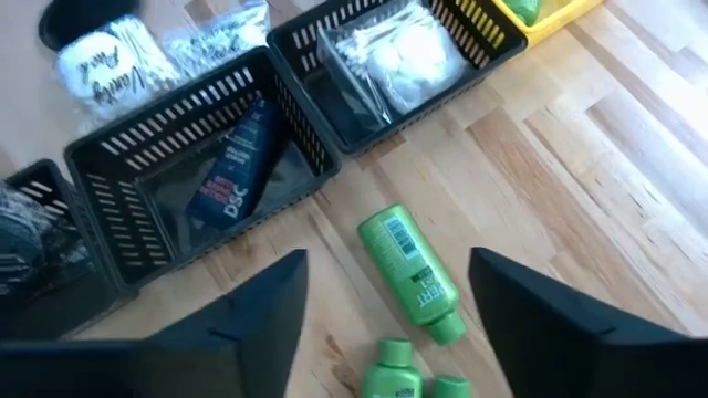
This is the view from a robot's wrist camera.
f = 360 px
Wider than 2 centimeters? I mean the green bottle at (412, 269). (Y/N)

Y

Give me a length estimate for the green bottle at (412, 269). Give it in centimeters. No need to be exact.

Roughly 10 centimeters

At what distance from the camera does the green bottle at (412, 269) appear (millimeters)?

Roughly 240 millimeters

